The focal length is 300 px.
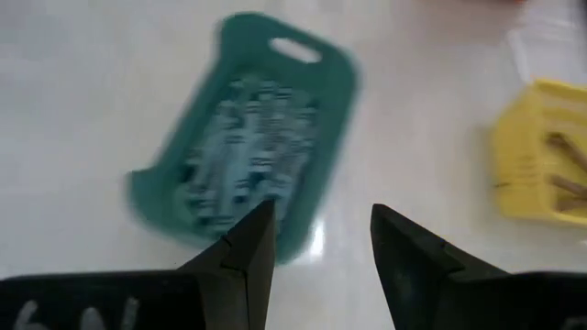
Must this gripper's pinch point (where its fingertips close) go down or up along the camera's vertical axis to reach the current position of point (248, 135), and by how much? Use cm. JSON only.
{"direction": "up", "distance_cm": 4.3}

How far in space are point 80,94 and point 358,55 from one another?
0.781 ft

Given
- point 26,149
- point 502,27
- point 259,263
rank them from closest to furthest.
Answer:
point 259,263 < point 26,149 < point 502,27

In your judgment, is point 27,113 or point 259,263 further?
point 27,113

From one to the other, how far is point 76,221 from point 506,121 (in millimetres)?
347

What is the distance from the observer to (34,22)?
0.233 meters

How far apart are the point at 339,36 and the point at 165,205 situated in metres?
0.218

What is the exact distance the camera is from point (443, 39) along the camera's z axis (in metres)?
0.305

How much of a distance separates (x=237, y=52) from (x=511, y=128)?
236 mm

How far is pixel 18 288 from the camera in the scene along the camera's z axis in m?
0.034

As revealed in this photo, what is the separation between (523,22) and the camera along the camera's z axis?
0.334 metres

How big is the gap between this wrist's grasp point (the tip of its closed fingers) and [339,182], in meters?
0.134

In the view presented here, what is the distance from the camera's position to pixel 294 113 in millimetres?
244

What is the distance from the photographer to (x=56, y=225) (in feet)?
0.643

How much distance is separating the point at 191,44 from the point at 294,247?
19.8cm

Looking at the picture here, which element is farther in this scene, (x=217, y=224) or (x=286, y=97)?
(x=286, y=97)

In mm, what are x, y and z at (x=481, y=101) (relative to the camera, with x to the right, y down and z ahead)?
(186, -65, 292)

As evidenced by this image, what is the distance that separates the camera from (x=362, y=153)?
0.828 ft

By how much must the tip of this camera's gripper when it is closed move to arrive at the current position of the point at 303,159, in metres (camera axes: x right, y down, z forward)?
(-0.005, -0.024, 0.122)

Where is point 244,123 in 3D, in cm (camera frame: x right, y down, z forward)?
(-4.1, -3.4, 23.2)

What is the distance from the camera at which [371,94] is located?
0.271m

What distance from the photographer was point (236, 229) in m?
0.079

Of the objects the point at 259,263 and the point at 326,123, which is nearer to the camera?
the point at 259,263

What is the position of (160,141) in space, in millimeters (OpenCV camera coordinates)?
(-104, -19, 225)

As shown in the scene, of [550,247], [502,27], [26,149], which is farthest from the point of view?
[502,27]

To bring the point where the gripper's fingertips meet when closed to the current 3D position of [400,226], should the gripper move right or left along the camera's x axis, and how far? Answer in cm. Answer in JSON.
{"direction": "right", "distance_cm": 1.8}

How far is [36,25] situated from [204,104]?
0.513 feet
